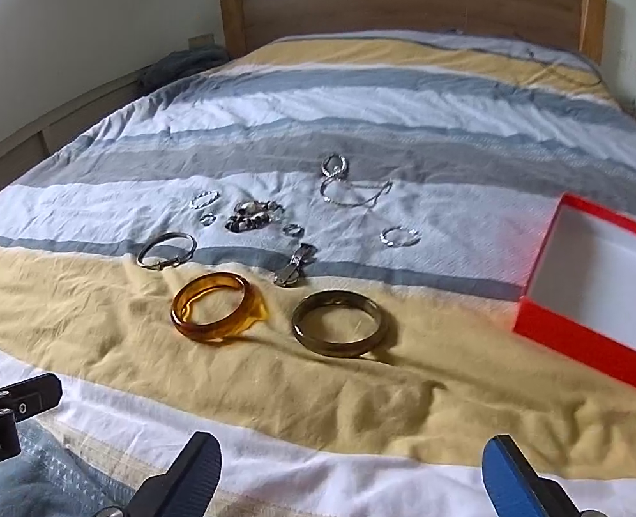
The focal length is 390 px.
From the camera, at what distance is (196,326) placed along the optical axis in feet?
1.00

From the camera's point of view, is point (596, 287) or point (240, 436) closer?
point (240, 436)

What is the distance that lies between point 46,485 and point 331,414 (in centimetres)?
21.8

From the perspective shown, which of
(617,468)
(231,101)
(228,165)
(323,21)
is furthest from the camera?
(323,21)

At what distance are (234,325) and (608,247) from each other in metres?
0.40

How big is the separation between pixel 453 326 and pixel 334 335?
9.4 cm

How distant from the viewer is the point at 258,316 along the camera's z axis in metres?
0.32

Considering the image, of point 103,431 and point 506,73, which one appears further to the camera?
point 506,73

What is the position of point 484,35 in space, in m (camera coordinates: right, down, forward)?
(0.689, -1.025, 1.429)

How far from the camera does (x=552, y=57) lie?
1225mm

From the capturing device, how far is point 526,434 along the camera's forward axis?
20.8 cm

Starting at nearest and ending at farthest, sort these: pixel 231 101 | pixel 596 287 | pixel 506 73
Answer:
pixel 596 287
pixel 231 101
pixel 506 73

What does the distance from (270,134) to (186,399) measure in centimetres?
55.2

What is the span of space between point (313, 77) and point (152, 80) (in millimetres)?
1146

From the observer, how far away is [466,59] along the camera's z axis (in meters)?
1.27

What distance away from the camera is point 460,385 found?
24.9 cm

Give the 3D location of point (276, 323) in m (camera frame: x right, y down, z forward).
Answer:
(-0.033, 0.051, 0.311)

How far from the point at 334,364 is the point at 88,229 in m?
0.43

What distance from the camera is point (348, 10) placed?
1.62 meters

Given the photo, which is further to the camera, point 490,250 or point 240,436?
point 490,250

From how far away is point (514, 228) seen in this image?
1.284 feet

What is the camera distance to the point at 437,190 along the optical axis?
47.0 cm

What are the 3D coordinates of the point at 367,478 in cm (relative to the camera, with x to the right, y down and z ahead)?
(2.7, 12.4, 19.8)
